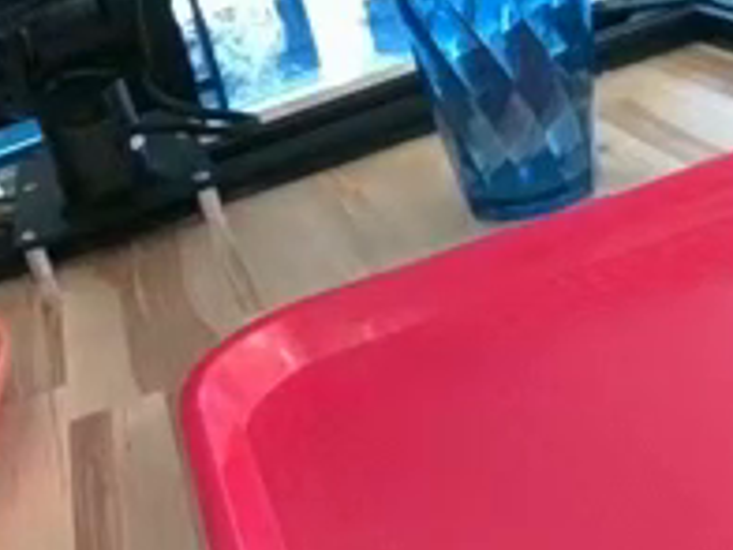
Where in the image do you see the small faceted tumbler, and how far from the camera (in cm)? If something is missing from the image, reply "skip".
column 506, row 84, 58cm
